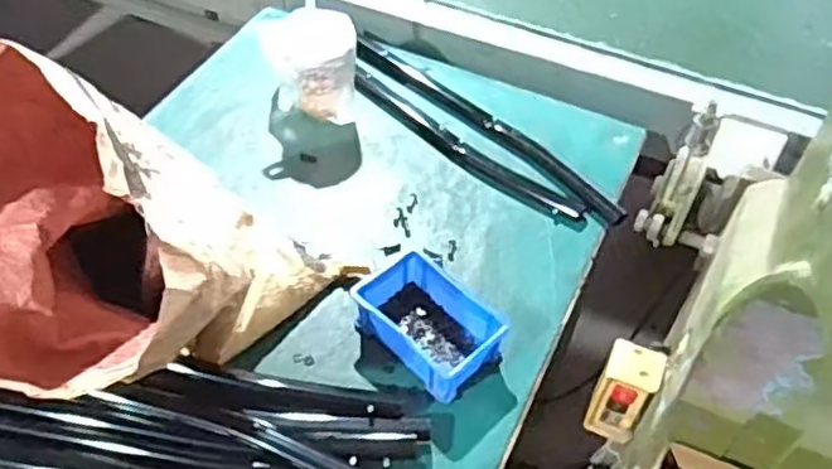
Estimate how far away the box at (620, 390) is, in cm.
77.6
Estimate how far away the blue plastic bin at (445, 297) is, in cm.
82.2
